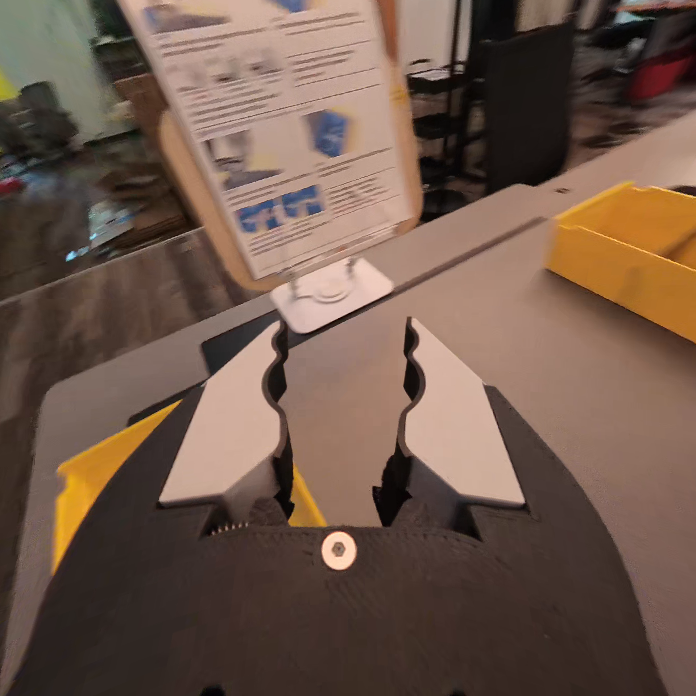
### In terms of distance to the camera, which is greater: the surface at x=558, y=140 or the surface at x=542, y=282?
The surface at x=558, y=140

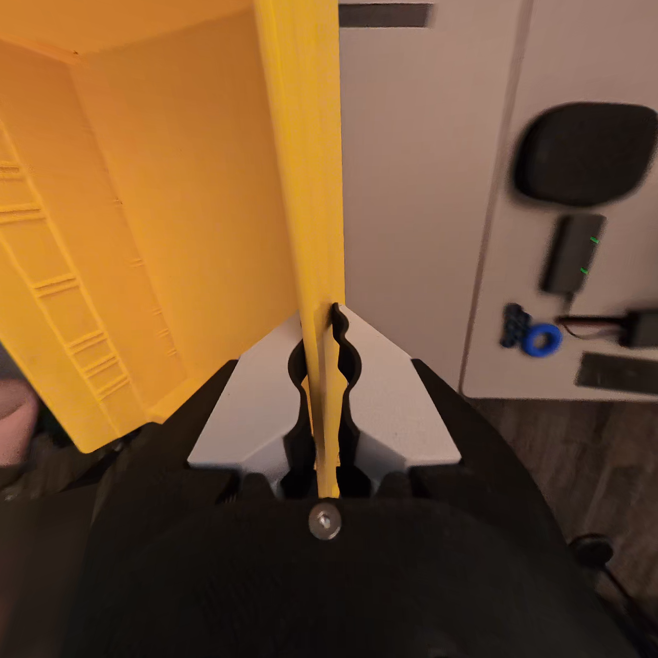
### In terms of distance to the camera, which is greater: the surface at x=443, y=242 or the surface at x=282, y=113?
The surface at x=443, y=242

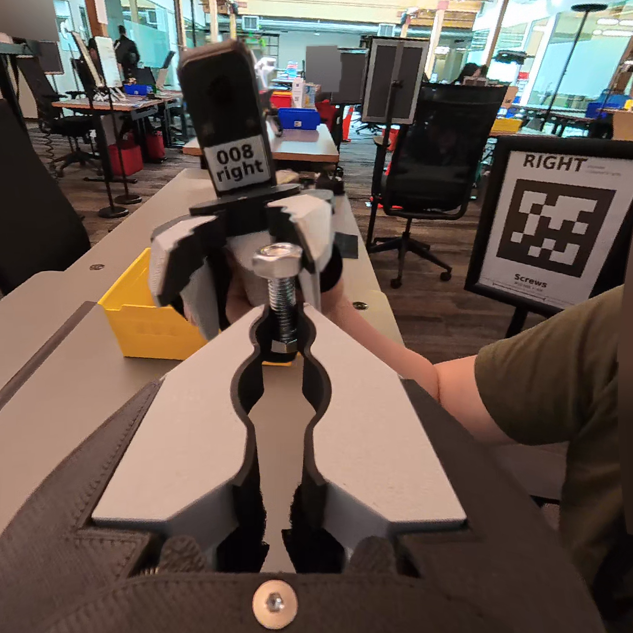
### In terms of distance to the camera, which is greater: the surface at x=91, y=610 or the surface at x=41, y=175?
The surface at x=41, y=175

